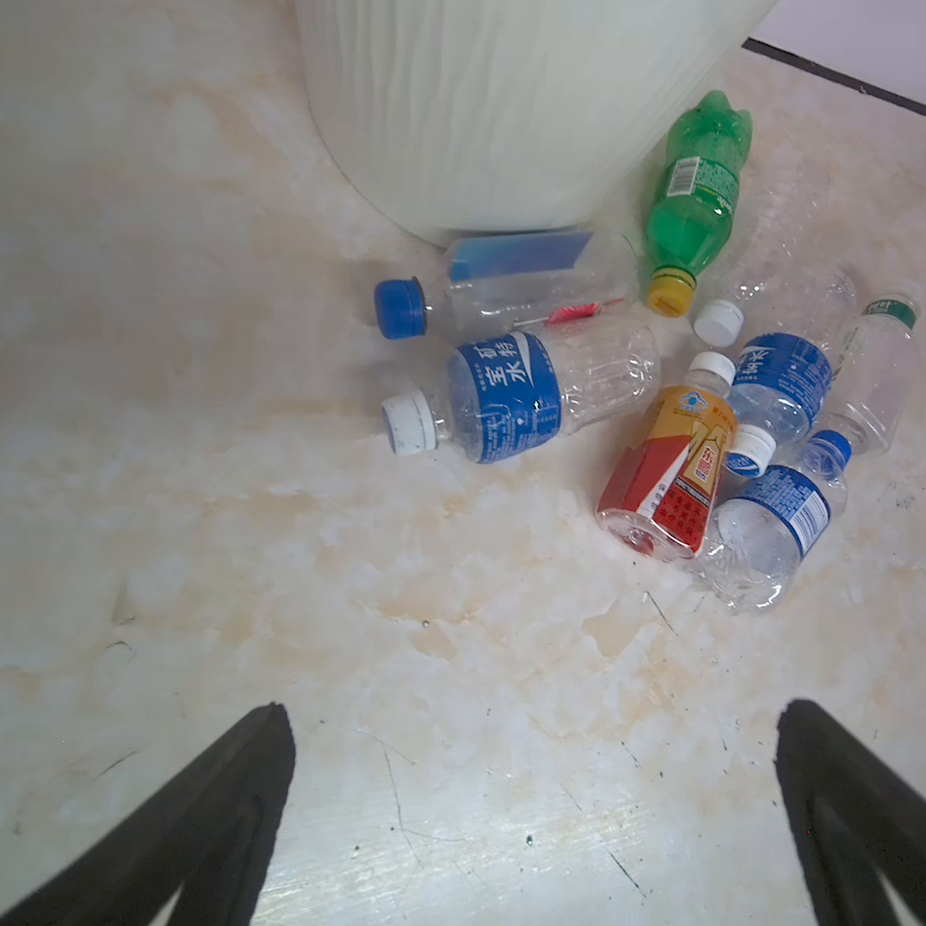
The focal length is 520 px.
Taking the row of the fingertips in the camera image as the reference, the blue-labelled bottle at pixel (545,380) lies above it.
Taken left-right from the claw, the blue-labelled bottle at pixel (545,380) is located 1 centimetre right.
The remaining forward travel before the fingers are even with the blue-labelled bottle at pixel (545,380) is 20 centimetres.
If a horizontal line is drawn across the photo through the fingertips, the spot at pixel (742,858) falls below it.
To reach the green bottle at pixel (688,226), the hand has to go right.
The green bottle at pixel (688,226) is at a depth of 36 centimetres.
